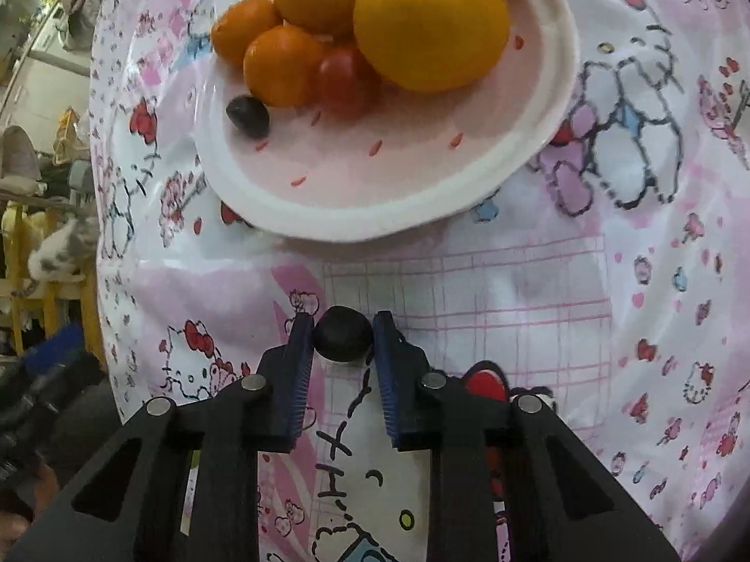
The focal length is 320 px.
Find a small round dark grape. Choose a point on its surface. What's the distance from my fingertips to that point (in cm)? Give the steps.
Where the fingertips would meet: pixel (346, 329), depth ≈ 12.9 cm
Small round dark grape: pixel (342, 333), depth ≈ 11.5 cm
Ahead = object depth - fingertip depth = 11.5 - 12.9 = -1.4 cm
Right of the fingertips ≈ -0.2 cm
Down from the fingertips ≈ -0.3 cm
Straight-line distance = √(ahead² + right² + down²) = √((-1.4)² + (-0.2)² + (-0.3)²) = 1.4 cm
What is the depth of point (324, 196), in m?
0.131
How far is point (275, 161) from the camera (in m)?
0.154
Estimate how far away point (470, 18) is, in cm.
8.1
